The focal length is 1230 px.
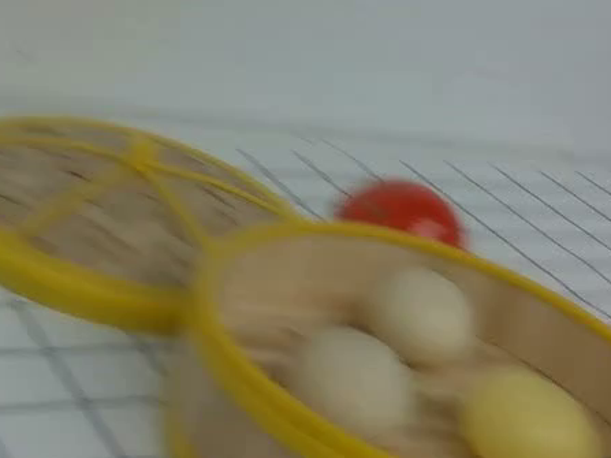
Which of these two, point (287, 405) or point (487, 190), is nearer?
point (287, 405)

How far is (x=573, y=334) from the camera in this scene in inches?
23.21

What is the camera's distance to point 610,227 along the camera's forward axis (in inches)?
37.83

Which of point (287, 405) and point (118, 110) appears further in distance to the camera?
point (118, 110)

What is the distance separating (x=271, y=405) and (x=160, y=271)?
168 mm

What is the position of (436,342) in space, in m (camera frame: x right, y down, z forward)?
(0.060, 0.052, 0.572)

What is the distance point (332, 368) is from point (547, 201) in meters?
0.53

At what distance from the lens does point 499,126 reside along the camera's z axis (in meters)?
1.03

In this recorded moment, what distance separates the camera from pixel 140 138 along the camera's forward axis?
691 mm

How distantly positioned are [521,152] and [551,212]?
11.0cm

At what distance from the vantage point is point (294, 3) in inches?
33.91

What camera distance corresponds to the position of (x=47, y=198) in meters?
0.62

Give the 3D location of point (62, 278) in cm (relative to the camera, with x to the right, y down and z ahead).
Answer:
(-11.3, 2.3, 56.6)

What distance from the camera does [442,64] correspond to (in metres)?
0.96

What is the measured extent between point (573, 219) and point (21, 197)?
482mm

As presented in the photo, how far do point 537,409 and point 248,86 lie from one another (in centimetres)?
43.6

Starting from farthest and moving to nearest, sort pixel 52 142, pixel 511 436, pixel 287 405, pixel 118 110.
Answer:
pixel 118 110
pixel 52 142
pixel 511 436
pixel 287 405

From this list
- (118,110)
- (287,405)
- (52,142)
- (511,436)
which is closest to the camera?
(287,405)

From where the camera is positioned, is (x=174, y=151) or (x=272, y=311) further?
(x=174, y=151)

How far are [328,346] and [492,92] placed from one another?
556mm

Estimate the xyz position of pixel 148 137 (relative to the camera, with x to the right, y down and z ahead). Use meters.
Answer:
(-0.090, -0.053, 0.705)

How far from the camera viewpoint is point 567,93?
3.444 ft

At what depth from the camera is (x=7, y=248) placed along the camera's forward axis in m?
0.57
